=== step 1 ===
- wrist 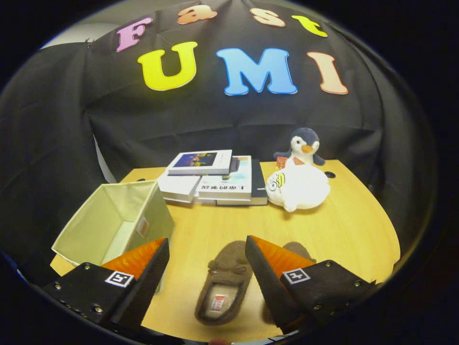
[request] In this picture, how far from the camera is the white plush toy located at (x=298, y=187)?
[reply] About 39.8 centimetres
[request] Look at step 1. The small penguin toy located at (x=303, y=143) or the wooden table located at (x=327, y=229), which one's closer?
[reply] The wooden table
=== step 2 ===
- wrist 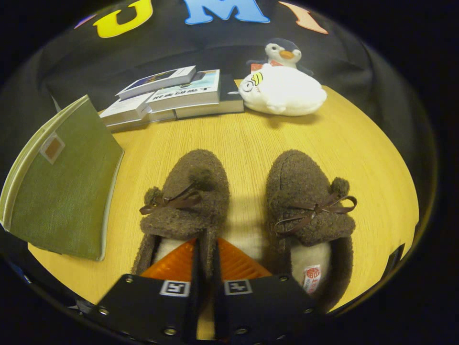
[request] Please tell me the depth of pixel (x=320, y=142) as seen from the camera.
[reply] About 25.2 centimetres
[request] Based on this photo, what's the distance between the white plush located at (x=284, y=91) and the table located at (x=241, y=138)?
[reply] About 14.2 centimetres
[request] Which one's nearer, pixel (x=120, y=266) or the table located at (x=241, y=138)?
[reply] Pixel (x=120, y=266)
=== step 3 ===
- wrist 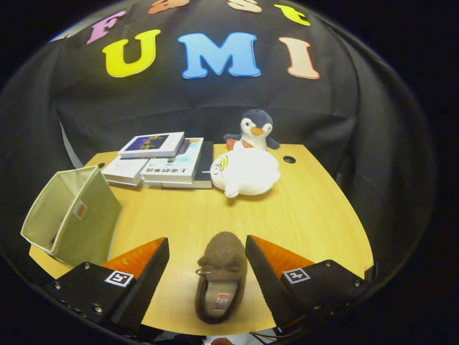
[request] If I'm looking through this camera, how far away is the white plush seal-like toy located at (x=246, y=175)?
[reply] About 38.7 centimetres
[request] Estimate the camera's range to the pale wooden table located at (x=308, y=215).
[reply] About 35.4 centimetres
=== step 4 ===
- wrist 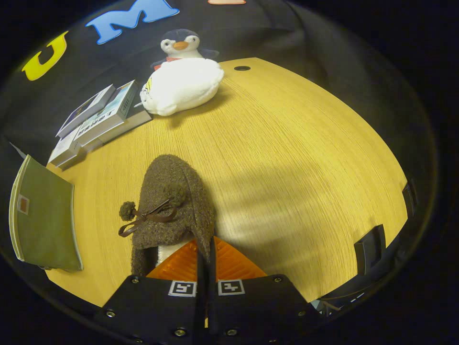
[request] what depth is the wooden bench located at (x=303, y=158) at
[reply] About 20.6 centimetres
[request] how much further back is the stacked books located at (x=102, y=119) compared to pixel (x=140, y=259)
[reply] About 13.6 centimetres
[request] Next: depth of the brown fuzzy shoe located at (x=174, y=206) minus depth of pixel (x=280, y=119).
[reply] About -11.0 centimetres
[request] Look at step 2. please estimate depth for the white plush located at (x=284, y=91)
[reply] About 24.8 centimetres
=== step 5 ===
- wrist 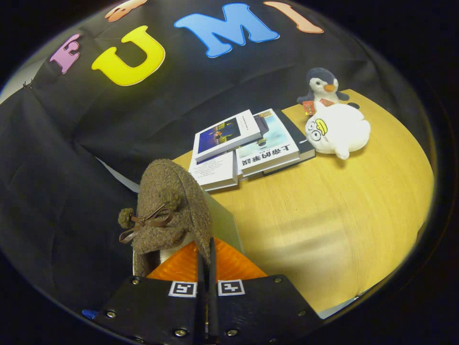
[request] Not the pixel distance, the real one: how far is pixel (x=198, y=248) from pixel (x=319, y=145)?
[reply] About 39.5 centimetres
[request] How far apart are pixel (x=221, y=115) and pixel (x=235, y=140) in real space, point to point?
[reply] About 31.9 centimetres
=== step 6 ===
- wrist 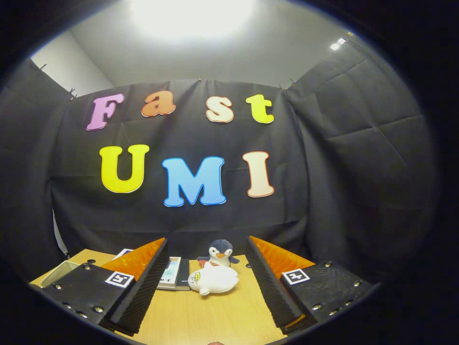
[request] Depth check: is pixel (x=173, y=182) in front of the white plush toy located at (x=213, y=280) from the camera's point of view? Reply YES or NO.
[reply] NO
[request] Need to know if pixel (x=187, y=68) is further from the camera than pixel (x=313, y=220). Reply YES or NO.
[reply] YES
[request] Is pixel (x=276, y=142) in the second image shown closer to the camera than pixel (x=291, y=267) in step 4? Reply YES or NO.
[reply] NO
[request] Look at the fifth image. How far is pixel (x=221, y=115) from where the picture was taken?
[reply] About 70.1 centimetres
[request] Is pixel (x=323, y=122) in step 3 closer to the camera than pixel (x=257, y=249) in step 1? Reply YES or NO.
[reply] NO
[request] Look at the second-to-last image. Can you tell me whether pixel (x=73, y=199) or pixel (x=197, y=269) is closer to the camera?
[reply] Pixel (x=197, y=269)
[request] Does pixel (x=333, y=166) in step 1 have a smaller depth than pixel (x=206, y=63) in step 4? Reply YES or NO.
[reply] NO
